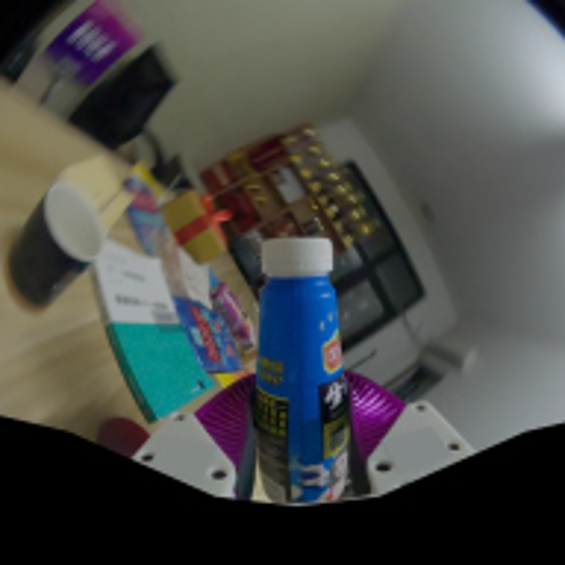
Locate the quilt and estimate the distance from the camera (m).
No quilt in this image
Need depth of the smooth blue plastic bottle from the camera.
Approx. 0.10 meters
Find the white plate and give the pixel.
White plate not visible
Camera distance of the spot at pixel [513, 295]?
Approx. 2.01 meters
